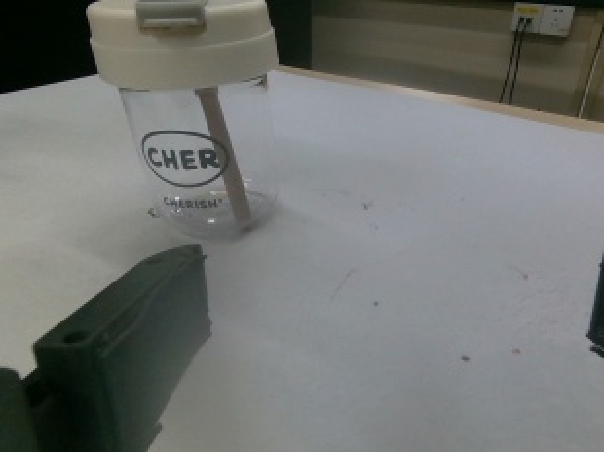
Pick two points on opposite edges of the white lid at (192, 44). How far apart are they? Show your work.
Real size ≈ 7.9 cm
Edge pixels: (92, 44), (273, 44)
Apparent size = 273 - 92 = 181 px
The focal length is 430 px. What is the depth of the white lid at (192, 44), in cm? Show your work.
Distance = focal length · real size / apparent size = 430 · 7.9 / 181 = 18.8 cm
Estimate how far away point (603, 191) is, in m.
0.286
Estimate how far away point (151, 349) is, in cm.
7.0
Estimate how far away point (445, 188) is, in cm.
28.9
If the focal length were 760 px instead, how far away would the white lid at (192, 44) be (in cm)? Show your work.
Distance = focal length · real size / apparent size = 760 · 7.9 / 181 = 33.2 cm
